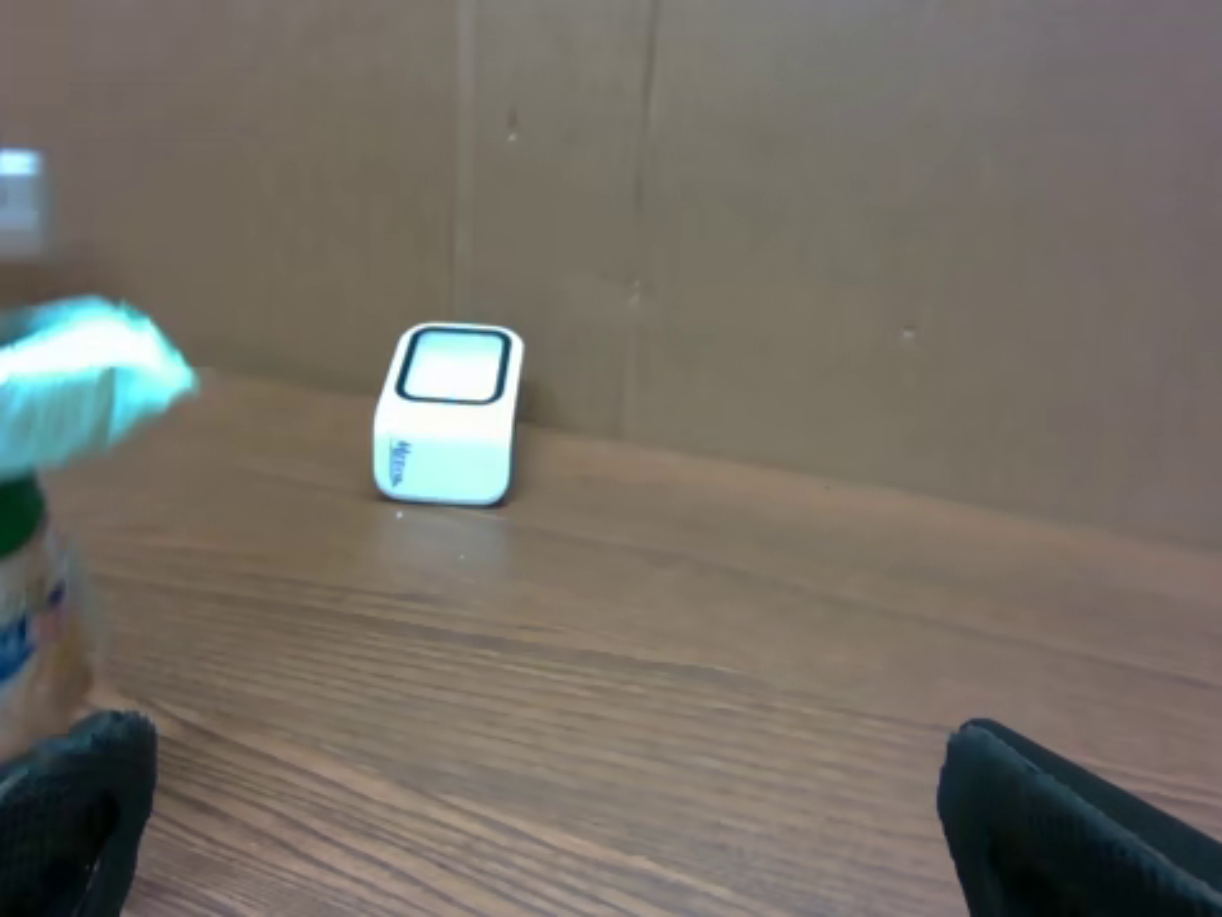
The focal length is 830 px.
the scanner near x=449, y=416 width across - 91 mm
more distant of the scanner near x=449, y=416 / the packet near x=24, y=408 - the scanner
range the packet near x=24, y=408 to the scanner near x=449, y=416 - 334 mm
